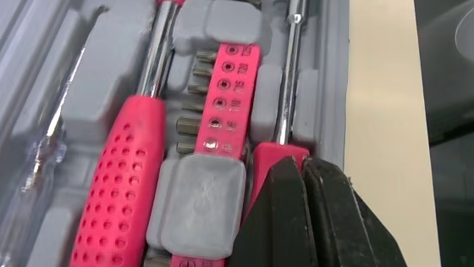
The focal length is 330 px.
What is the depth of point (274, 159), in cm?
10.8
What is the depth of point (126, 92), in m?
0.122
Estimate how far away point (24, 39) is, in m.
0.120
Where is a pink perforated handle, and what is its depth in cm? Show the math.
Position in the image: (111, 237)
Edge pixels: (84, 212), (146, 227)
Apparent size = √((146 − 84)² + (227 − 212)²) = 64 px
Real size ≈ 1.9 cm
Depth = focal length × real size / apparent size = 330 × 1.9 / 64 = 9.8 cm
